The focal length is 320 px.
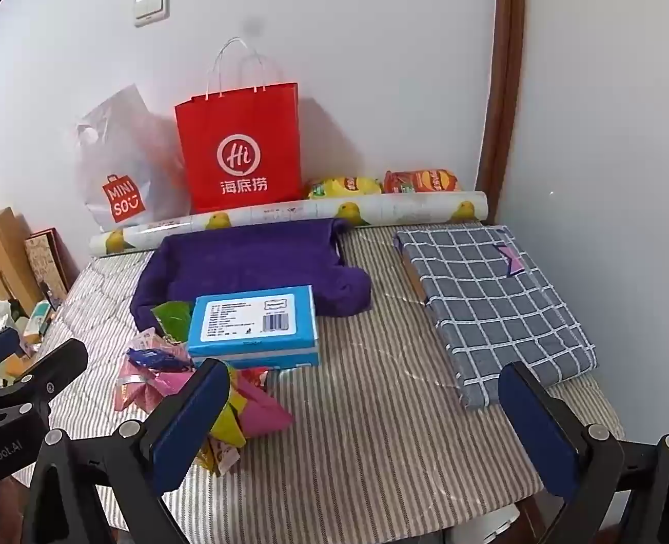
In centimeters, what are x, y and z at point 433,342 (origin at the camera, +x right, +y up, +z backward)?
(12.4, -8.9, -37.9)

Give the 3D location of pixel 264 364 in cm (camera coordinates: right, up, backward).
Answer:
(-7.9, -10.2, -33.9)

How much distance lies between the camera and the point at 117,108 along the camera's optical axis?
408 mm

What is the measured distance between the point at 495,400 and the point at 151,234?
62.7 centimetres

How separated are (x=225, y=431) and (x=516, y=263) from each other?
483 millimetres

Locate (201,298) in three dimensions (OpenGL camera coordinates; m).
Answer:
(-0.166, -0.033, -0.370)

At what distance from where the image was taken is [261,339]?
0.319 metres

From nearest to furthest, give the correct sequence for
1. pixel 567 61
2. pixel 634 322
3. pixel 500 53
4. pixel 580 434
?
pixel 580 434, pixel 634 322, pixel 567 61, pixel 500 53

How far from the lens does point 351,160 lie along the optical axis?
2.294ft

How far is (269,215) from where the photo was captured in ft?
1.860

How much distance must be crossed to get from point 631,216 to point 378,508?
54.2 centimetres

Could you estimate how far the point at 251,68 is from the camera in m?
0.543

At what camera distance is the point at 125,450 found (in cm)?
5.5

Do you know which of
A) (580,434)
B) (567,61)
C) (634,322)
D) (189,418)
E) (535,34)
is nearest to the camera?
(580,434)

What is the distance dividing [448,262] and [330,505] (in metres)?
0.373

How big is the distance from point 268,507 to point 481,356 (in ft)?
0.897

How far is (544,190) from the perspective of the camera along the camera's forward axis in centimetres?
55.4

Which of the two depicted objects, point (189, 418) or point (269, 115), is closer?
point (189, 418)

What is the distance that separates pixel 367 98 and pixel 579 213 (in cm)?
50.1

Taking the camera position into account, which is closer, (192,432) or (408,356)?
(192,432)

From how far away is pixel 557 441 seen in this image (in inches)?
2.27

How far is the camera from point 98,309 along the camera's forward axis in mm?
436

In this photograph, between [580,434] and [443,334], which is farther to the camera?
[443,334]
